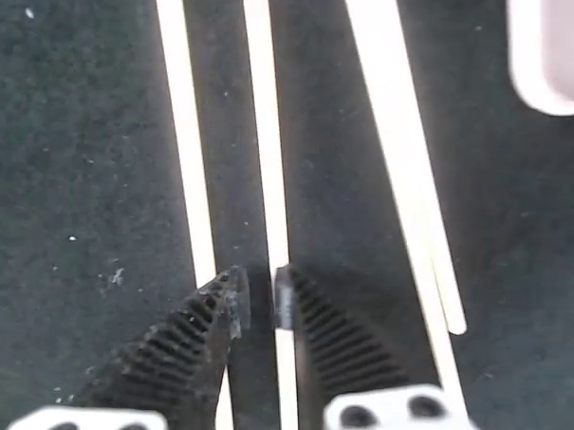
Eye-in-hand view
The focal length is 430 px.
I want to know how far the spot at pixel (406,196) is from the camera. Roughly 134 millimetres.
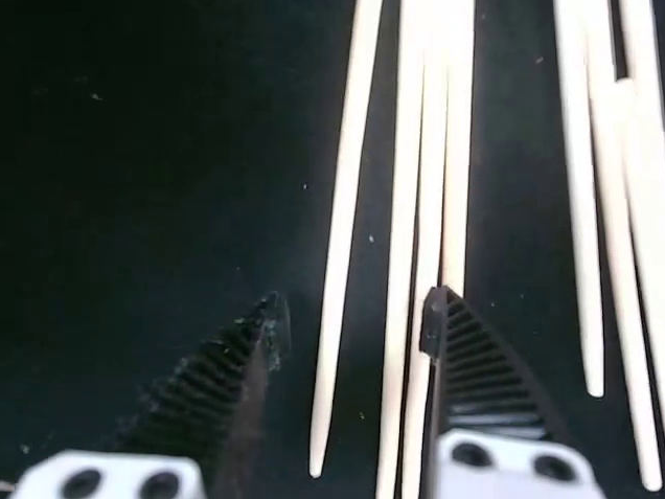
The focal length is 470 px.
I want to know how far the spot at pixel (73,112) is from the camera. Roughly 116 millimetres.
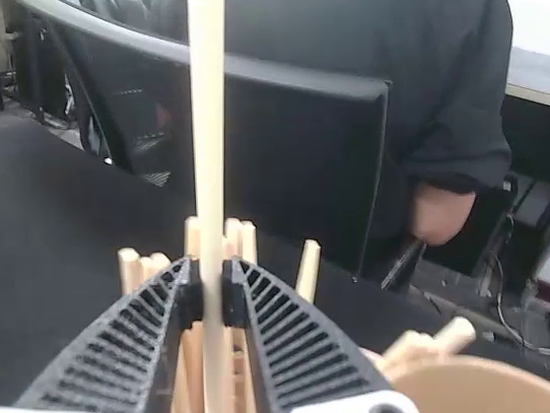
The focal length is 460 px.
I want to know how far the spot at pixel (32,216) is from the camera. Roughly 449 millimetres.
